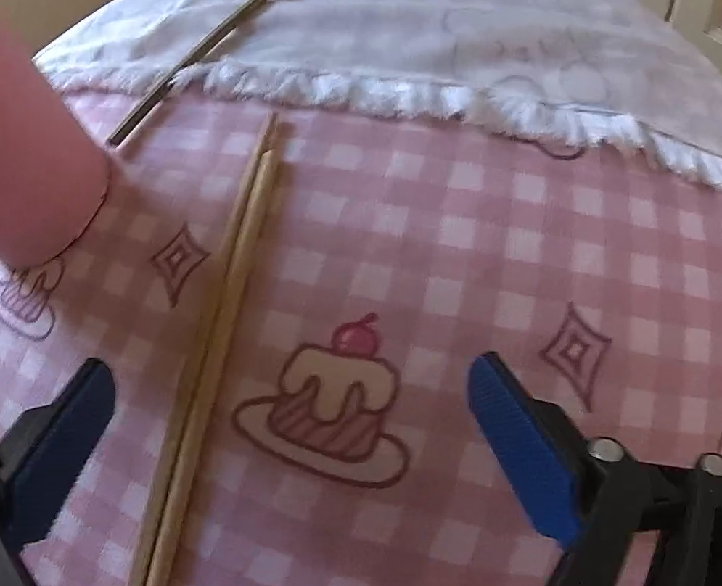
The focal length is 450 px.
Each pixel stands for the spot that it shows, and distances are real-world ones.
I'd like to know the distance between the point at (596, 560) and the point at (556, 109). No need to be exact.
It's about 17 centimeters.
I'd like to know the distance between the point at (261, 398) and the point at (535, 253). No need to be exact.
It's about 10 centimeters.
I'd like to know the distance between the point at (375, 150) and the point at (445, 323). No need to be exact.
It's about 7 centimeters.
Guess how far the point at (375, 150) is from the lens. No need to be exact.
17 centimeters from the camera.
